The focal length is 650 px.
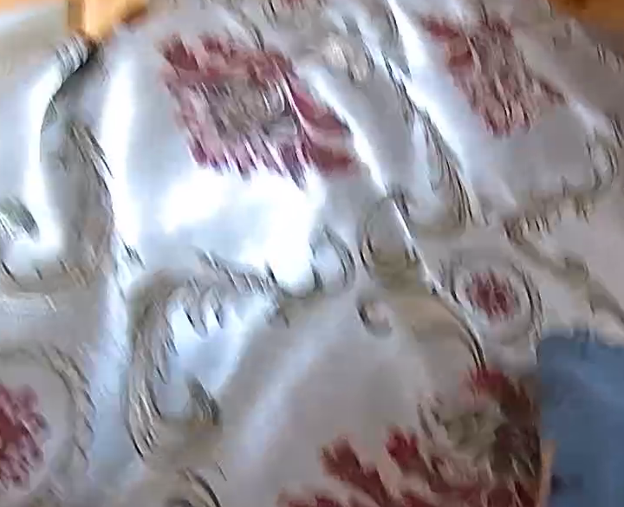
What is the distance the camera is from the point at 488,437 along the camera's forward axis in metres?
0.271

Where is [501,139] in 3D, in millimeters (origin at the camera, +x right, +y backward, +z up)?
(150, -505, 96)

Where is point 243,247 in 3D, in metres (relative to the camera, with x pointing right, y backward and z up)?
(-0.035, -0.330, 0.004)

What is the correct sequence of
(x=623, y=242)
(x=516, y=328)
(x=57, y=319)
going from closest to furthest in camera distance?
(x=57, y=319) < (x=516, y=328) < (x=623, y=242)

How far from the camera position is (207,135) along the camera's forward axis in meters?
0.355

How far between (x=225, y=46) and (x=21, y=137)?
0.201m

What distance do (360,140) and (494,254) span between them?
0.126m

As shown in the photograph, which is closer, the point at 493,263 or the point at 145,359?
the point at 145,359

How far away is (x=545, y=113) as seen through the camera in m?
0.504

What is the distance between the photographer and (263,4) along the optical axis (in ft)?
1.761

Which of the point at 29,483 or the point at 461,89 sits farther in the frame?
the point at 461,89

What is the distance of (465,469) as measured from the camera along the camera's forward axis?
0.255 meters

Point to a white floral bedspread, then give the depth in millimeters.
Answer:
(258, 260), 331 millimeters

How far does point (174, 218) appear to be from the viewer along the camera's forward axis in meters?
0.311

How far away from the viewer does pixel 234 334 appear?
0.964ft

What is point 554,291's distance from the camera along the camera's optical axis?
0.386 metres

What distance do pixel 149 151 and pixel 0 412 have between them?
16.7 centimetres

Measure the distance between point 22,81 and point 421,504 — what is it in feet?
0.950
